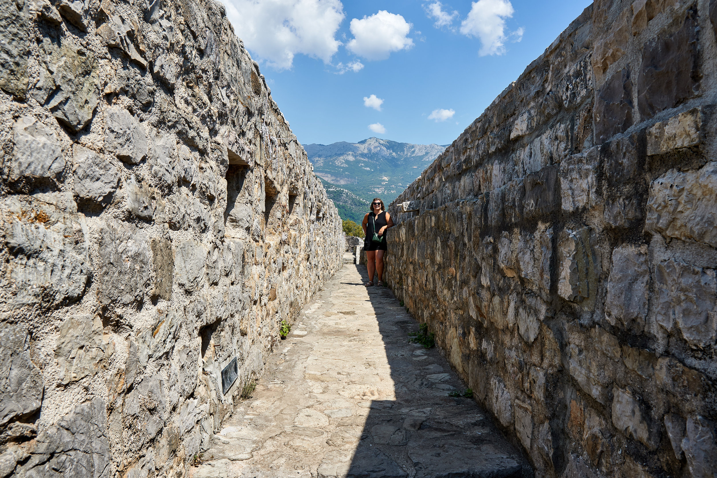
Input: how long the recessed niche in wall at column 237, row 203 in real life
Output: About 0.53 metres, I think.
Input: Let me know the depth of the recessed niche in wall at column 237, row 203.
Output: The depth is 3.46 metres.
